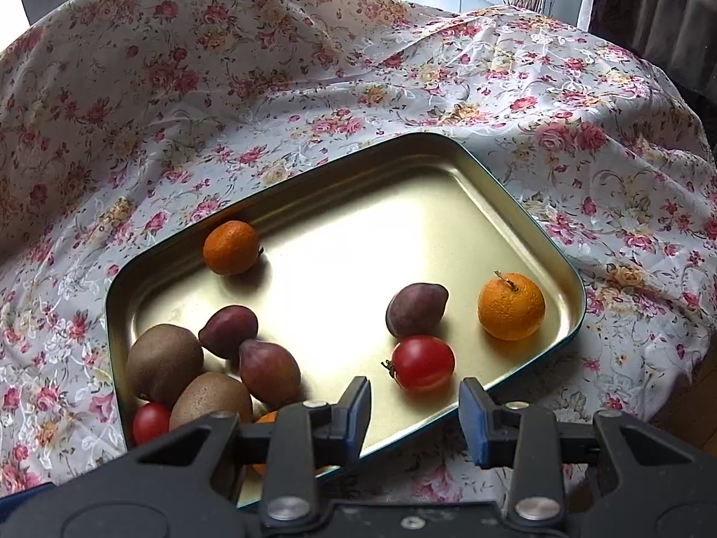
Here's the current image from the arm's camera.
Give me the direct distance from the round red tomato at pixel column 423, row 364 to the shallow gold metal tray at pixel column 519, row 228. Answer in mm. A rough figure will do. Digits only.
126

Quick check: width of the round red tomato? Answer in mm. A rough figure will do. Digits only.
36

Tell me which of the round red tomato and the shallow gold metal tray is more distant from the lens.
shallow gold metal tray

